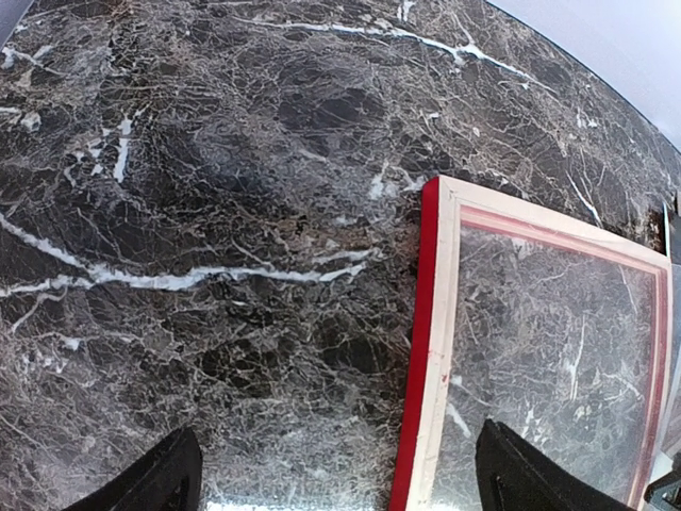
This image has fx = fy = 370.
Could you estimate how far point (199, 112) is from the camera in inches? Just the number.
7.4

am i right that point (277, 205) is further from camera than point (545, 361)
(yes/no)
no

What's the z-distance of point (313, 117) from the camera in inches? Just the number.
8.2

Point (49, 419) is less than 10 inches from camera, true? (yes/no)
yes

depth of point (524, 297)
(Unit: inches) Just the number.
9.2

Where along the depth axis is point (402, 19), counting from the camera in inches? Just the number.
9.5

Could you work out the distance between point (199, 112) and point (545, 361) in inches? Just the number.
11.3

